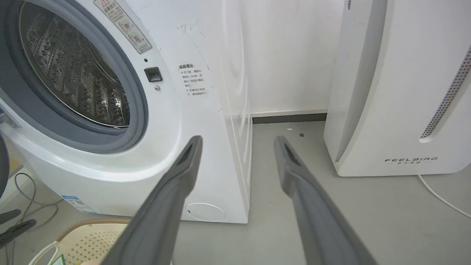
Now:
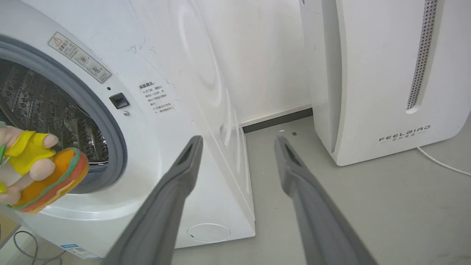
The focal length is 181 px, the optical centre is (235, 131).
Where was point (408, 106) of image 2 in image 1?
[422, 135]
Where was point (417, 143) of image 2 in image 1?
[419, 171]
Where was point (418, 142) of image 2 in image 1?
[421, 171]
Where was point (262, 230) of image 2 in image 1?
[255, 220]
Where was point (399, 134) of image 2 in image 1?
[406, 159]
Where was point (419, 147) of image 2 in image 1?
[420, 175]
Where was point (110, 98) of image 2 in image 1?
[145, 69]
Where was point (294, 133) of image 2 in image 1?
[301, 134]
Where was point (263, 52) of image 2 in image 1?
[291, 48]
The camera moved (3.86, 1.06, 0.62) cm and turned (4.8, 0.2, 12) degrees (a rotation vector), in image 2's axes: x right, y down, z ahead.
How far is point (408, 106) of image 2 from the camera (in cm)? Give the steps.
Match in image 1: (422, 135)
Lens distortion: too large to triangulate
Estimated depth ≈ 44.7 cm
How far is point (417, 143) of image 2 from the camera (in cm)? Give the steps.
Match in image 1: (419, 171)
Lens distortion: too large to triangulate
Estimated depth ≈ 53.0 cm
